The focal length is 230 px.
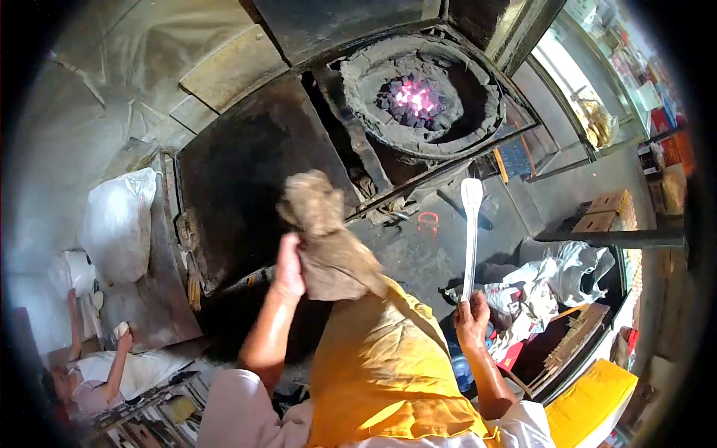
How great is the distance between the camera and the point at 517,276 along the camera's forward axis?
86.3 cm

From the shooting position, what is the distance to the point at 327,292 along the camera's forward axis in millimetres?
401

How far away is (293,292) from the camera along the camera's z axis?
0.395 metres

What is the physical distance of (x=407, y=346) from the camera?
0.397 meters

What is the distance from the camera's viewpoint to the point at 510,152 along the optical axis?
936 mm

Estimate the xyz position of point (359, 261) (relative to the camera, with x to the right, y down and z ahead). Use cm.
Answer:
(1.2, 5.6, 37.8)

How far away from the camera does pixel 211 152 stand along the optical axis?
699 millimetres

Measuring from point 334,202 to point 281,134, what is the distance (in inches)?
15.84

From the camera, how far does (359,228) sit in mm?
1319

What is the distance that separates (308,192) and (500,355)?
1.182m

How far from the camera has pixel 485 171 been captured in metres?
1.206

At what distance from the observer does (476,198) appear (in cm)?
41.8

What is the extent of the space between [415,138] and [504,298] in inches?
31.30

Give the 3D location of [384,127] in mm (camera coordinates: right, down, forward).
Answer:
(93, -290, 621)

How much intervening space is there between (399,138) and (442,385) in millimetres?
627

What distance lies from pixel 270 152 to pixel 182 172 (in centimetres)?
44.2

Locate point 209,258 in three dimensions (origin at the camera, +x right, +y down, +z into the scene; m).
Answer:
(-0.488, 0.105, 0.668)
